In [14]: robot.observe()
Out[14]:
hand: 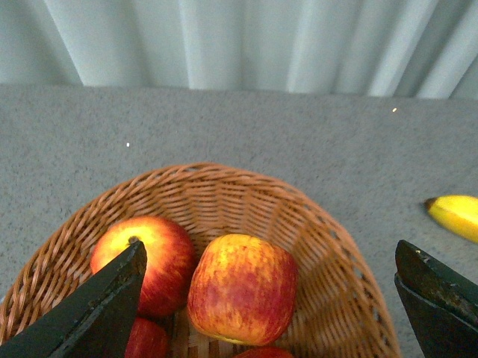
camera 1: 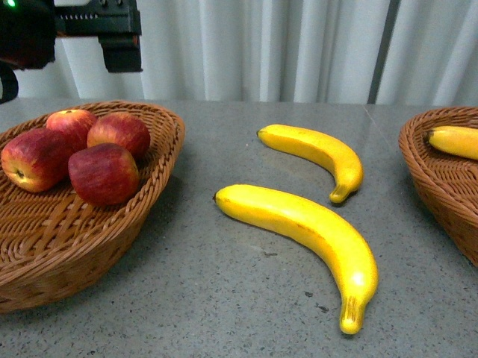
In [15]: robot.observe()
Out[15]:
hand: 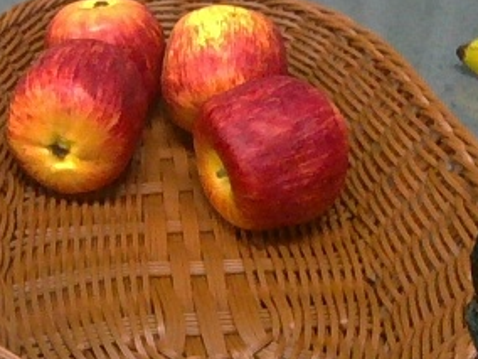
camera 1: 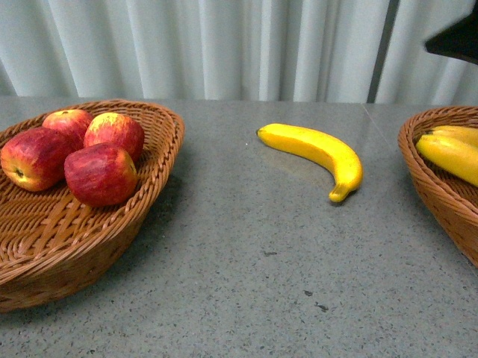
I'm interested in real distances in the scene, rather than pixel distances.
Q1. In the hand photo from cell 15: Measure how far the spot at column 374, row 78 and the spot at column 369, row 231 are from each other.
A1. Roughly 9.1 cm

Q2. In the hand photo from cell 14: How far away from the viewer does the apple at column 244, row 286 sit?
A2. Roughly 17.5 cm

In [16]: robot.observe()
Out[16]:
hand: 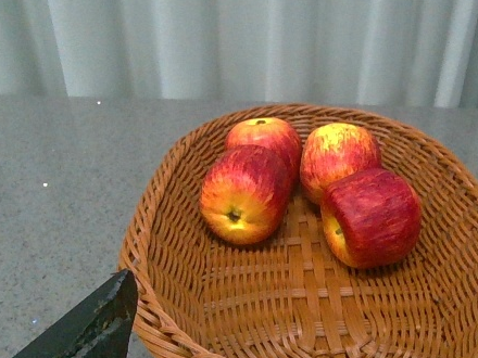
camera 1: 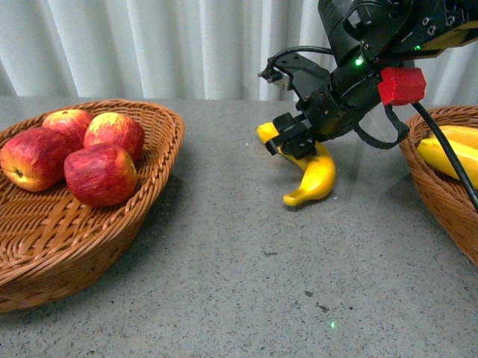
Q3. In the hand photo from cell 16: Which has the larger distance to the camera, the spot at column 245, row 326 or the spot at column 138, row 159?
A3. The spot at column 138, row 159

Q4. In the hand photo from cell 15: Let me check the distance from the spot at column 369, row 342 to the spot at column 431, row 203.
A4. Roughly 6.6 cm

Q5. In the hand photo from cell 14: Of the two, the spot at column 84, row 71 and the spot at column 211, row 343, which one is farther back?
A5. The spot at column 84, row 71

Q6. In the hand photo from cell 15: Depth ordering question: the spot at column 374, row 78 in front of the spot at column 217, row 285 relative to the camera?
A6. No

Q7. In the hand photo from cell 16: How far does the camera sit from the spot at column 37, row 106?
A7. Roughly 65.8 cm

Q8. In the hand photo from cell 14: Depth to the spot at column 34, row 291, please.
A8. Roughly 19.3 cm

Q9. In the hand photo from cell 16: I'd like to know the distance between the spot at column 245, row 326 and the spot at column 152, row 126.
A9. Roughly 37.8 cm

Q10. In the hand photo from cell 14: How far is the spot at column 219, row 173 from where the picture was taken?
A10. Roughly 24.6 cm

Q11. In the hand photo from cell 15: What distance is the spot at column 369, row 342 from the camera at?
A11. Roughly 27.9 cm

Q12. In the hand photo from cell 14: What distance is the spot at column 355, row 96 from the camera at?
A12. Roughly 43.5 cm

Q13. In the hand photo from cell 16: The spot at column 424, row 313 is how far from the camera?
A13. Roughly 26.8 cm

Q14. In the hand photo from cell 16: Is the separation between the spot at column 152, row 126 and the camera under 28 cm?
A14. No

